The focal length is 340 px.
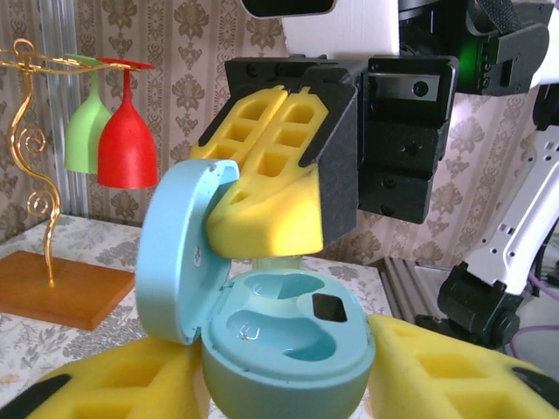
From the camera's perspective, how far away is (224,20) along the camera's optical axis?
25.29 inches

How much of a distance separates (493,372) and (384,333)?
2.2 centimetres

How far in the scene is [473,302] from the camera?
40.6cm

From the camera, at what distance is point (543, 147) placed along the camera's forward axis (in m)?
0.382

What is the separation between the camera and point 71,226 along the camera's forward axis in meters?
0.704

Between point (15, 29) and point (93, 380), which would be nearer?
point (93, 380)

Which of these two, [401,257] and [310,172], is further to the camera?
[401,257]

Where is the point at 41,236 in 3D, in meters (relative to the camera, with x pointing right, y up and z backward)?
(-0.468, -0.051, -0.654)

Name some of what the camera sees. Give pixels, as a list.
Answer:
- light blue charging case [288,350]
- pale earbud [279,263]

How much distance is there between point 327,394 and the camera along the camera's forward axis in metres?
0.062

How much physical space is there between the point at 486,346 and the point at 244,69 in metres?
0.442

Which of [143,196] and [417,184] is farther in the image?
[143,196]

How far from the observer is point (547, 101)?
384 millimetres

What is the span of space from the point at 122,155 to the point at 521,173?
508mm

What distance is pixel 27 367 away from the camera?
1.267 feet

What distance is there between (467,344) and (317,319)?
0.105 feet

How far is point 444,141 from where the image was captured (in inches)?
5.50

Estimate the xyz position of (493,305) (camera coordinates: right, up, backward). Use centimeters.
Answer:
(24.4, -11.1, -39.0)
